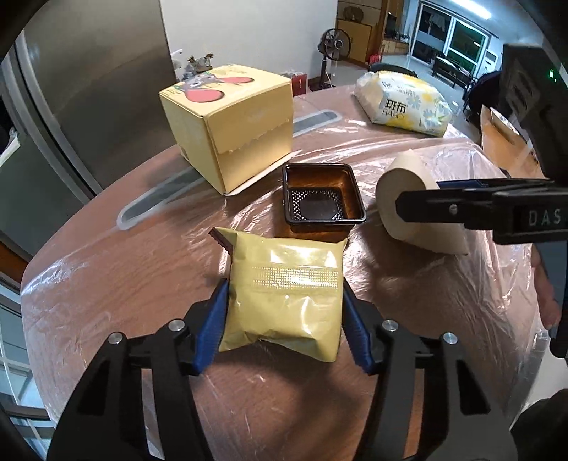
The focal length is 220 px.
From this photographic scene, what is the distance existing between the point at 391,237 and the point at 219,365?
148 mm

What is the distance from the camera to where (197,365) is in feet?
0.193

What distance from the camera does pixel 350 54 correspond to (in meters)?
2.561

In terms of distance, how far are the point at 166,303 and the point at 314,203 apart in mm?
130

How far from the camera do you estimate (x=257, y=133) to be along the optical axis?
0.455 ft

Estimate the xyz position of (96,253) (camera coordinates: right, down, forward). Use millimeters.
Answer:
(-164, 18, 141)

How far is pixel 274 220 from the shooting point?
15.8cm

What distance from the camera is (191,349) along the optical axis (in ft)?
0.209

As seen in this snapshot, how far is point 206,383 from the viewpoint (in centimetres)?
10.2

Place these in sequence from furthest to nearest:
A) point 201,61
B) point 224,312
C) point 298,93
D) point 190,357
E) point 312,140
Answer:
point 298,93 → point 201,61 → point 312,140 → point 224,312 → point 190,357

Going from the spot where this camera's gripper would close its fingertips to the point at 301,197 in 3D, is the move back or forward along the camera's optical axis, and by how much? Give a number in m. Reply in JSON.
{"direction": "forward", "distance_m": 0.038}

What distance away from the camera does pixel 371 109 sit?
0.226 metres

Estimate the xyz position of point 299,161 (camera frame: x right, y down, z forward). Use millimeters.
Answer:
(16, -64, 189)

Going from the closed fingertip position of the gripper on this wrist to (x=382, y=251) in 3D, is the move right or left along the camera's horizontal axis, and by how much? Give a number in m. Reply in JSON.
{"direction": "right", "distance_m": 0.073}

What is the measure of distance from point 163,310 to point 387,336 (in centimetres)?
13.1

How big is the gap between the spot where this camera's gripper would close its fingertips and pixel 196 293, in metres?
0.055

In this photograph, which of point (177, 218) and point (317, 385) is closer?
point (317, 385)

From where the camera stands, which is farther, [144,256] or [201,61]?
[201,61]

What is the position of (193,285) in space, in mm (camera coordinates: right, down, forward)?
(-59, 36, 133)

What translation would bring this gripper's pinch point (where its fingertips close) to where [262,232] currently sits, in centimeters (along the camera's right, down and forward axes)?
(-1.4, -3.5, 2.3)

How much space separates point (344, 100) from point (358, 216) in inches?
8.43

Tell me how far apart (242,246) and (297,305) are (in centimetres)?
3.6

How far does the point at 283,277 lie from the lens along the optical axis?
0.310 ft

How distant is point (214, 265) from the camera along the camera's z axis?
141mm

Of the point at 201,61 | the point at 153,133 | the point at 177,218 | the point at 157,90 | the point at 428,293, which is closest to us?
the point at 428,293

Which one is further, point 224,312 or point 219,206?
point 219,206

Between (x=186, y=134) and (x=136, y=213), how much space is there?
0.083 m
